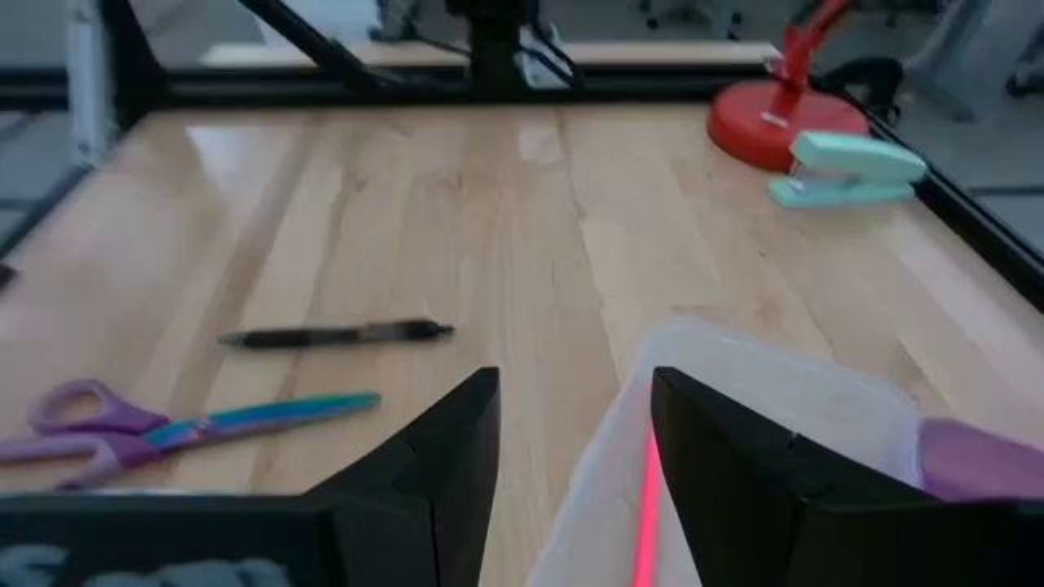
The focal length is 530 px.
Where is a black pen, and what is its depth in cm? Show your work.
Pixel: (408, 328)
Endpoints: (222, 342), (452, 327)
Size in the image = sqrt((452 - 222)**2 + (342 - 327)**2) = 230 px
Real size ~ 14.0 cm
Depth = focal length * real size / size in the image = 530 * 14.0 / 230 = 32.3 cm
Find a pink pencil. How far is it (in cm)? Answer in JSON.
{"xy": [650, 483], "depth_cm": 26.2}
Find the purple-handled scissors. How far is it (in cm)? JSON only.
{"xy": [128, 434], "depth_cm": 27.0}
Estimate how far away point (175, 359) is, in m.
0.314
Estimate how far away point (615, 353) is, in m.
0.325
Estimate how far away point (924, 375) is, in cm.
31.6
